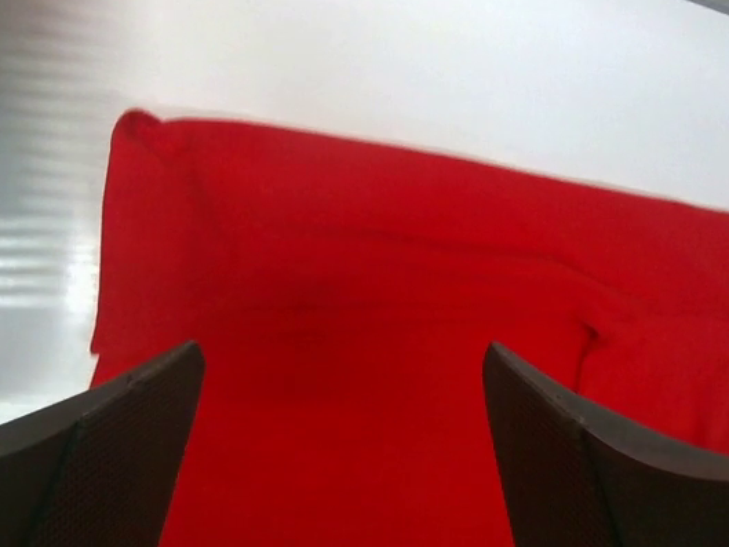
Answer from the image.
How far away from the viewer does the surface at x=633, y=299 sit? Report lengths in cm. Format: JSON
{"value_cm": 43.3}

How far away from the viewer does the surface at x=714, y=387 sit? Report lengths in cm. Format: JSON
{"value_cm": 47.1}

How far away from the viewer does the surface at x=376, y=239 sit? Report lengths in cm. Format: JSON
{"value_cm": 35.6}

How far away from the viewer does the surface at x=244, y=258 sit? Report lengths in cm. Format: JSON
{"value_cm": 32.7}

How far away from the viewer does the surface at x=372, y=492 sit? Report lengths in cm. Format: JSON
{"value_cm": 36.2}

